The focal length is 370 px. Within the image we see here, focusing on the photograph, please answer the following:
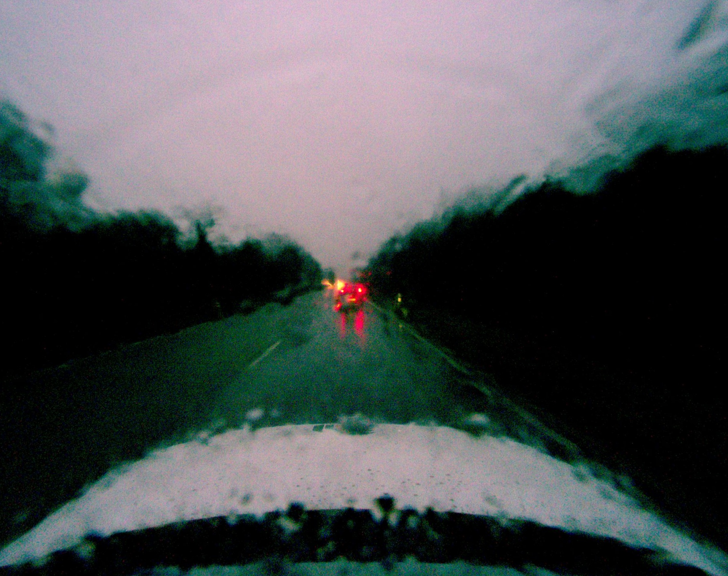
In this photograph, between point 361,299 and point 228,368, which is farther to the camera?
point 361,299

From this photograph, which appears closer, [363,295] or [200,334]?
[200,334]

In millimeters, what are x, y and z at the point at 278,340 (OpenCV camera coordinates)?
(-2336, 1400, 10074)

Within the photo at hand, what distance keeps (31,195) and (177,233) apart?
34.5 ft

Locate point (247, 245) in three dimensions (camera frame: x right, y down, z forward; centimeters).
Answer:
(-1325, -473, 4146)

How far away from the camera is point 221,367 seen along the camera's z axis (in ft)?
22.2

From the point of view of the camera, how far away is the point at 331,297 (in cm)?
2377

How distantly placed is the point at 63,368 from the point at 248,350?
359cm

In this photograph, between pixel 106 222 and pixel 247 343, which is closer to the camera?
pixel 247 343

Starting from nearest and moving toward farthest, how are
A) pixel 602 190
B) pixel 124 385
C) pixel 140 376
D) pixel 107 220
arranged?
1. pixel 124 385
2. pixel 140 376
3. pixel 602 190
4. pixel 107 220

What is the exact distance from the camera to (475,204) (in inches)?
919

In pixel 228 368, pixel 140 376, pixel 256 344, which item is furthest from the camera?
pixel 256 344

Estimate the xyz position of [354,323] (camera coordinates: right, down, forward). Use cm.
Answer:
(-63, 225, 2385)

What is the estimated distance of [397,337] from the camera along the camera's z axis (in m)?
19.3

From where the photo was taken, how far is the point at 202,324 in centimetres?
1448

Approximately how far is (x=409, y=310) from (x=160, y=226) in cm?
1434

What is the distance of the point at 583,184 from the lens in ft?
34.0

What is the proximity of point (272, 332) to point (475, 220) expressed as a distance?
16529mm

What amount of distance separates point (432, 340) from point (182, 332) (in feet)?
28.0

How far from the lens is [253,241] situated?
42.0 meters

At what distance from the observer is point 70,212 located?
13.3 metres

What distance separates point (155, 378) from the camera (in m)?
6.06

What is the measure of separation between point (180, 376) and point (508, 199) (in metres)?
22.0
